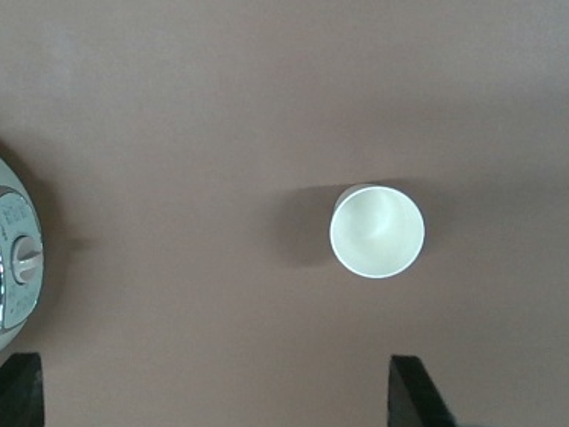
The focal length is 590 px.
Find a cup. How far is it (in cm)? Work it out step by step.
Pixel: (377, 230)
Endpoints: (330, 230), (424, 230)
Size in pixels = 424 - 330 = 94 px
Actual size ≈ 7.9 cm
Distance = focal length * actual size / size in pixels = 590 * 7.9 / 94 = 49.6 cm
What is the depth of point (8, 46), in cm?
55.6
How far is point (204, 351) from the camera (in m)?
0.589
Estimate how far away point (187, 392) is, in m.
0.594
